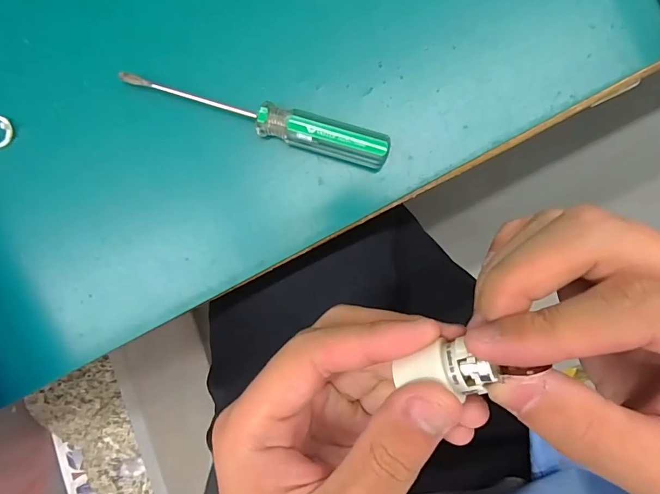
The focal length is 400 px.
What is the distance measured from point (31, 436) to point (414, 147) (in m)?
1.060

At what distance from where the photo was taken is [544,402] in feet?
0.393

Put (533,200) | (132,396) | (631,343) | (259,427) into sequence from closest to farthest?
(631,343) → (259,427) → (132,396) → (533,200)

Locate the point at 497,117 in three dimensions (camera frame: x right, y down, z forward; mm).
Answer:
(74, -57, 177)

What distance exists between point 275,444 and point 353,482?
30 millimetres

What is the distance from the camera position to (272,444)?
138 millimetres

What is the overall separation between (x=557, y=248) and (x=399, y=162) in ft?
0.263

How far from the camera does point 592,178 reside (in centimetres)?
81.5

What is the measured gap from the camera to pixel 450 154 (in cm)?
17.9

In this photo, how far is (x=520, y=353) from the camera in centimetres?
11.4

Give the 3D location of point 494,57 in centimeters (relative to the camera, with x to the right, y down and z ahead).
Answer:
(7.2, -8.3, 17.7)

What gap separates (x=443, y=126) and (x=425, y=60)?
0.030 m

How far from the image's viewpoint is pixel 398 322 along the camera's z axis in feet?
0.447

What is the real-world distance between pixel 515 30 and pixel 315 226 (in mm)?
124

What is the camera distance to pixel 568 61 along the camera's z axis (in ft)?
0.578

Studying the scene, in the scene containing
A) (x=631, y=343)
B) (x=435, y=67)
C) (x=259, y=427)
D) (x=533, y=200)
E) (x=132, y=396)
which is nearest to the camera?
(x=631, y=343)

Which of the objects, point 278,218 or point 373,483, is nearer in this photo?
point 373,483

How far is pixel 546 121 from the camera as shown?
0.180 m

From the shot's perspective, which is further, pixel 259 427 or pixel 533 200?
pixel 533 200

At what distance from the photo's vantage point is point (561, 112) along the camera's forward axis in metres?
0.178

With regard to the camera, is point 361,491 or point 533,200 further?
point 533,200

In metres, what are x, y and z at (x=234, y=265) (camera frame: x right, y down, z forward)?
(-0.043, 0.009, 0.183)

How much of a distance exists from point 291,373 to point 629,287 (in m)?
0.103
